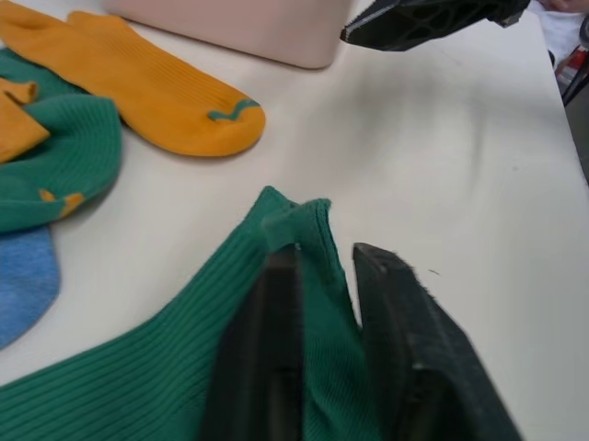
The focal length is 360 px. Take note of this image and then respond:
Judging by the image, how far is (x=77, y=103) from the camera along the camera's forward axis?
0.665ft

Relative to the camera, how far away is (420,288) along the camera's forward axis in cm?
7.4

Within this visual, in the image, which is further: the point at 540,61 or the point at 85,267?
the point at 540,61

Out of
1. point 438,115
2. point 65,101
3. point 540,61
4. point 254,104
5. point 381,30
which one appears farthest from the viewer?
point 540,61

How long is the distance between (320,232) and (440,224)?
0.14m

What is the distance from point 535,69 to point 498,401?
17.27 inches

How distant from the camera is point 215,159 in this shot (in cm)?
21.5

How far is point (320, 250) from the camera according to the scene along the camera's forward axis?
0.10 meters

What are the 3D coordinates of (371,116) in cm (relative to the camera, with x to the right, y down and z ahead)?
(5.8, -7.7, 27.3)

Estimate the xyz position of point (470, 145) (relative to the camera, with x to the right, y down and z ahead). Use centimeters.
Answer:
(13.1, -5.4, 26.9)

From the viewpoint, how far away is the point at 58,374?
0.13 m

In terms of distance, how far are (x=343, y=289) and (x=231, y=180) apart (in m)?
0.13

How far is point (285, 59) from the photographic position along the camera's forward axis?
0.30 metres

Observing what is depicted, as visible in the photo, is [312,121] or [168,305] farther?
[312,121]

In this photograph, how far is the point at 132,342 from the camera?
13.6 cm

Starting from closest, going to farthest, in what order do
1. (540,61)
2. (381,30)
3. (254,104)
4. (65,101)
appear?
1. (381,30)
2. (65,101)
3. (254,104)
4. (540,61)

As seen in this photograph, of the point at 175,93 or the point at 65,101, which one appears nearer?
the point at 65,101

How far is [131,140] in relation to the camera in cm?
21.4

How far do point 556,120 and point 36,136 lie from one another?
38.5 cm

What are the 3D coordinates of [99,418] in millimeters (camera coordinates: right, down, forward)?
(-64, 66, 119)

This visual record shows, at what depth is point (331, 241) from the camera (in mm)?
96

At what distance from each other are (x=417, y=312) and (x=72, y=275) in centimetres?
14.6

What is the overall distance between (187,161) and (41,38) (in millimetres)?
152
